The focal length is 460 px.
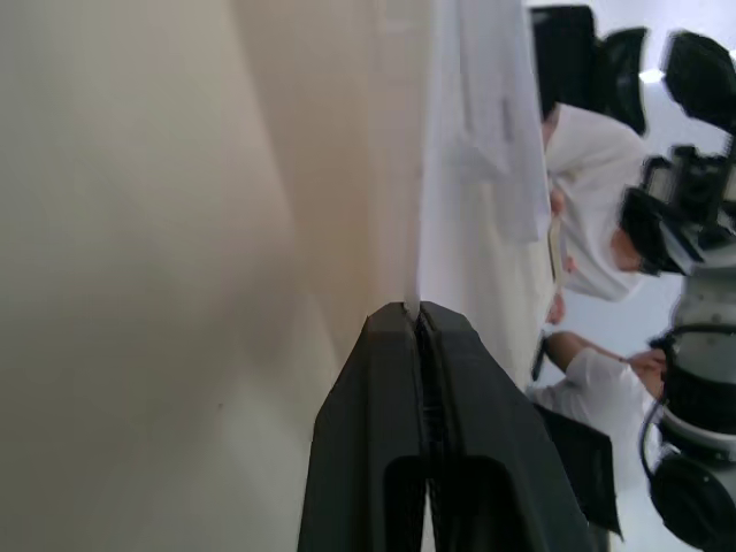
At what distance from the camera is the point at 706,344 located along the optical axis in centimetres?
28.9

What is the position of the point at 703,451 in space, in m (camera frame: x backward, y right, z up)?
(-0.297, 0.223, -0.116)

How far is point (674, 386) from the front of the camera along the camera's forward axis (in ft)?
1.00

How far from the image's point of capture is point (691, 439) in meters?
0.30

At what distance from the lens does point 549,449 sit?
0.06 metres

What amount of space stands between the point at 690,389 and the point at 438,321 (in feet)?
0.99

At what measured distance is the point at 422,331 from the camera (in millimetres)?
80

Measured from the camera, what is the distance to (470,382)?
0.07 m

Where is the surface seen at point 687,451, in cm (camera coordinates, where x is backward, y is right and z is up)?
(-30.4, 21.7, -11.8)

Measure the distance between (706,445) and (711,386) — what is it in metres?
0.04

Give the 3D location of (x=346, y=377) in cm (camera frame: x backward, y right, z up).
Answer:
(-7.1, -0.3, -1.6)

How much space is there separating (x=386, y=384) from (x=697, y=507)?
1.086ft

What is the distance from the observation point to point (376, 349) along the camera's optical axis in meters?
0.07

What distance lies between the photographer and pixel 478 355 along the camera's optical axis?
2.85 inches

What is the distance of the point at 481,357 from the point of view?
7.2cm
